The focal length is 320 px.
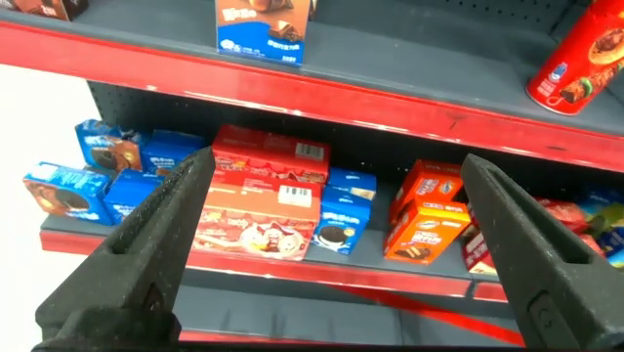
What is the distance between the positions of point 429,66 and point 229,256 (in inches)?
19.95

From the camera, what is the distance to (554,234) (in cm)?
8.8

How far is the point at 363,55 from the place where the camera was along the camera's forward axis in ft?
1.281

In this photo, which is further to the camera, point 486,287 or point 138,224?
point 486,287

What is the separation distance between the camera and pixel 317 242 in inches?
27.34

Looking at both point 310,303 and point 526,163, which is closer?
point 526,163

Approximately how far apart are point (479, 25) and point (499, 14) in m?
0.050

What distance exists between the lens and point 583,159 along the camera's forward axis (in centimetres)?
38.7

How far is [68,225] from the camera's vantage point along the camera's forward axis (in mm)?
624

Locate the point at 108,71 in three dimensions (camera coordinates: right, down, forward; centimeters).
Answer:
(-22.4, -11.5, 35.1)

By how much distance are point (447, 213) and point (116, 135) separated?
0.687 meters

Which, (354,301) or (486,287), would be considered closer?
(486,287)

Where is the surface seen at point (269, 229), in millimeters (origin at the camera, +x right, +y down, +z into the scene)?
(-80, 99, 596)

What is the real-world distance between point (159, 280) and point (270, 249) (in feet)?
1.870

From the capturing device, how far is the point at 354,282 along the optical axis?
70.0cm

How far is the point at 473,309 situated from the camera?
3.467 feet

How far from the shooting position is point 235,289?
3.265ft

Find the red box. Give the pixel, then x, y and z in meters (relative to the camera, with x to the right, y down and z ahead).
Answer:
(264,199), at (-0.089, 0.044, 0.596)
